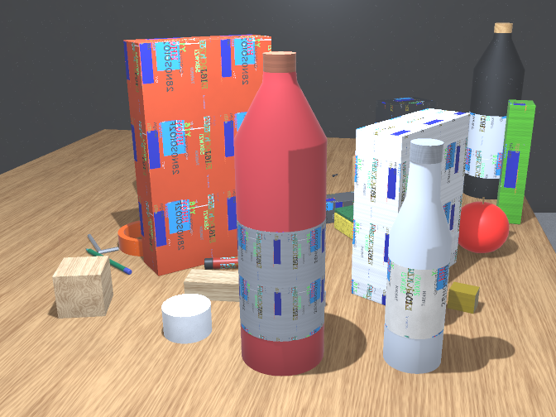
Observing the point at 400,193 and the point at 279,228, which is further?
the point at 400,193

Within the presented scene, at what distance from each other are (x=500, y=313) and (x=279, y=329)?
0.293 meters

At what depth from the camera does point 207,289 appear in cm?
75.6

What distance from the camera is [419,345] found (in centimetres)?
59.6

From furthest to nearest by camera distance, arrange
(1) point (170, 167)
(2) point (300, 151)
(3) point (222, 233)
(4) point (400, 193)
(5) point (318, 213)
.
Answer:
1. (3) point (222, 233)
2. (1) point (170, 167)
3. (4) point (400, 193)
4. (5) point (318, 213)
5. (2) point (300, 151)

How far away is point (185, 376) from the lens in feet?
1.997

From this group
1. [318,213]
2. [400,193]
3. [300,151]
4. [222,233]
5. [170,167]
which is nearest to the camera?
[300,151]

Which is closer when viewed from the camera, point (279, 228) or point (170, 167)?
point (279, 228)

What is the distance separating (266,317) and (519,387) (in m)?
0.254

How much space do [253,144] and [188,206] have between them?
306 mm

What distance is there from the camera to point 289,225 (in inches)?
21.81

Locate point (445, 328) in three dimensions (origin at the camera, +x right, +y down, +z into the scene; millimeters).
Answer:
(191, 137, 688)

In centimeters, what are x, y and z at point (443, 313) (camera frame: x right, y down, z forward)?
(16.3, 10.4, 59.7)

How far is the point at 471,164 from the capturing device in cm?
112.0

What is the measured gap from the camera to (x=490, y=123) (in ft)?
3.522

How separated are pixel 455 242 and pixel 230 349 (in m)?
0.366

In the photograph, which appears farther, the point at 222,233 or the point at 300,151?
the point at 222,233

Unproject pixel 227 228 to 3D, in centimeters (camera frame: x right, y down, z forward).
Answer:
(-7.2, 2.9, 86.4)

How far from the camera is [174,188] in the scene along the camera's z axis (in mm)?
803

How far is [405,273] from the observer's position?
1.892 feet

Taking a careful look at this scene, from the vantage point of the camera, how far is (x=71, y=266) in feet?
2.395

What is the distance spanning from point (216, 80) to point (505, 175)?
1.635 feet

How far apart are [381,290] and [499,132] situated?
0.491 meters
